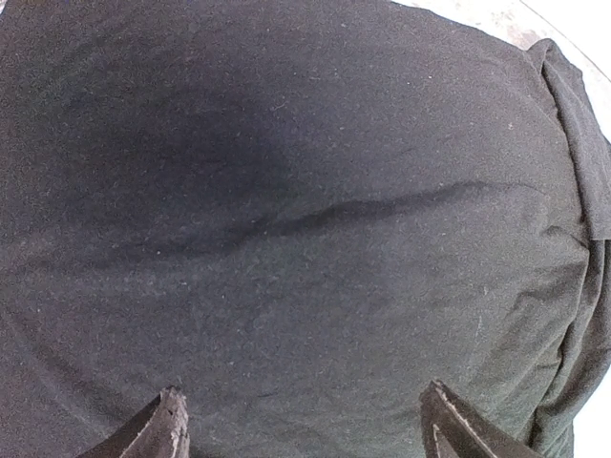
The scene depth at the spot at pixel [293, 20] is 18 cm.
The scene depth at the spot at pixel [452, 52] is 21 cm.
The scene depth at the spot at pixel [565, 188] is 24 cm.
The scene depth at the spot at pixel [580, 241] is 25 cm.
